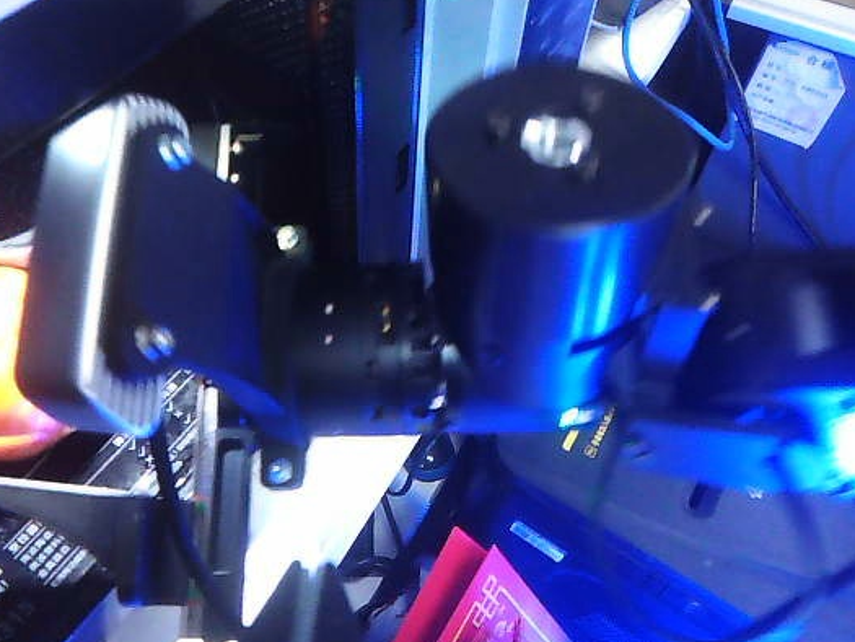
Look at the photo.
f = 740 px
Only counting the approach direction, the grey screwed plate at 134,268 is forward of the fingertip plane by 7cm.
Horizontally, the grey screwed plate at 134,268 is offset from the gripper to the left.
